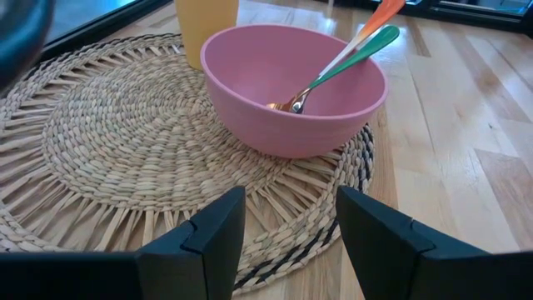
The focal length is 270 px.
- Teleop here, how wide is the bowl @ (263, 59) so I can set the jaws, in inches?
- Edge to edge, the bowl @ (263, 59) spans 4.6 inches.
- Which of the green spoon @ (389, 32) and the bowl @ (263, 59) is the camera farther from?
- When the green spoon @ (389, 32) and the bowl @ (263, 59) are compared by camera distance, the farther is the bowl.
